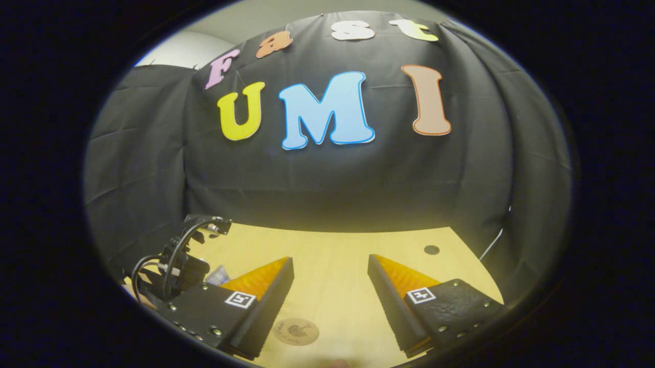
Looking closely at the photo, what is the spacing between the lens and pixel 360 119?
482 millimetres

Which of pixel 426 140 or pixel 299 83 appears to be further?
pixel 299 83

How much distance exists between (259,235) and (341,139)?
0.54 metres

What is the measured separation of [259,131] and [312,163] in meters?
0.30

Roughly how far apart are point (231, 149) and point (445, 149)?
90.5cm

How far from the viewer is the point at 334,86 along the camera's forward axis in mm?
472

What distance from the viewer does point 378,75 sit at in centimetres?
41.7

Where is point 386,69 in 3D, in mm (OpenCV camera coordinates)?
(204, -474, 399)

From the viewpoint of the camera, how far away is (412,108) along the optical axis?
41.7 cm

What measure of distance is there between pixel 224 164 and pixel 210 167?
13.9 cm

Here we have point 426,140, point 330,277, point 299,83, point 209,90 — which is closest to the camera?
point 330,277

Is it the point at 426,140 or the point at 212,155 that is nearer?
the point at 426,140

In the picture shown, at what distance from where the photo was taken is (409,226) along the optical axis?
554 millimetres

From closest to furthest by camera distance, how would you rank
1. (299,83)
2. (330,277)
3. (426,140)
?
1. (330,277)
2. (426,140)
3. (299,83)

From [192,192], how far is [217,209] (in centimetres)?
29.3

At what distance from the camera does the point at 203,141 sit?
0.73 meters

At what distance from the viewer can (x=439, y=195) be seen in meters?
0.48

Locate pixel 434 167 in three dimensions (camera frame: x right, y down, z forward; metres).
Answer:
(0.353, -0.077, 0.457)

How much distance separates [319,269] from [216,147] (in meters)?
0.83

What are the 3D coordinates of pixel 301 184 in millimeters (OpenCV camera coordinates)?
(-102, -19, 634)

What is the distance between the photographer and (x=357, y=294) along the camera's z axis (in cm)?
32.2

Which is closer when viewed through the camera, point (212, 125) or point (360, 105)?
point (360, 105)

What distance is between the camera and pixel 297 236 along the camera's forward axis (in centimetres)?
62.3
